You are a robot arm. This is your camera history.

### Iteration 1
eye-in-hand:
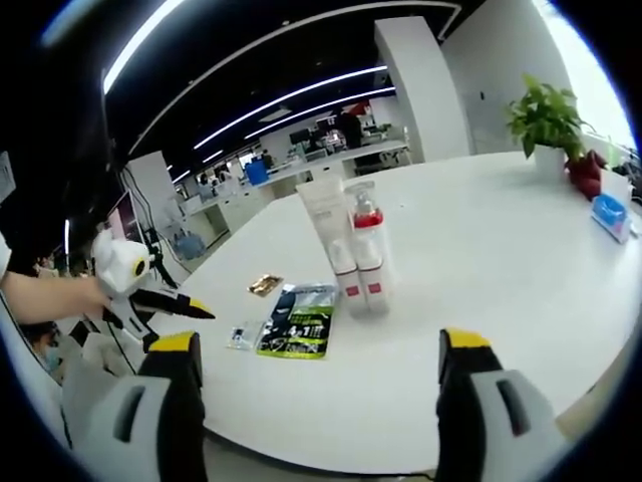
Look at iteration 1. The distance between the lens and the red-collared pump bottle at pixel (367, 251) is 0.2 m.

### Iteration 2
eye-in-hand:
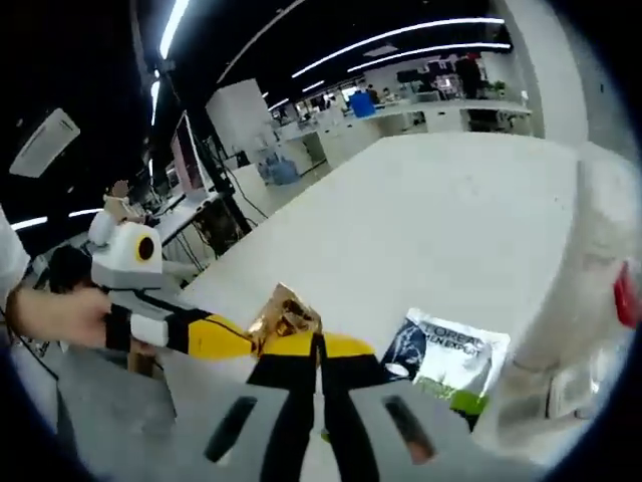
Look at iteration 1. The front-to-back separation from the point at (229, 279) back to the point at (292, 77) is 2.7 m.
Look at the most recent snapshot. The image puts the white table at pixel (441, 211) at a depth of 0.3 m.
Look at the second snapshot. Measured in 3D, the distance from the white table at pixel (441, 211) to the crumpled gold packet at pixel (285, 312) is 0.3 m.
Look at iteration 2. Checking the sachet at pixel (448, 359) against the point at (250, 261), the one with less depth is the sachet at pixel (448, 359).
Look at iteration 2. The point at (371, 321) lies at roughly 0.2 m from the camera.
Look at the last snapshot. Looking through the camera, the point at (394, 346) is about 0.2 m away.
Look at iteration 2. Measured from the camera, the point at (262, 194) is 2.0 m away.
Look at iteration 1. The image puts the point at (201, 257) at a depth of 3.2 m.
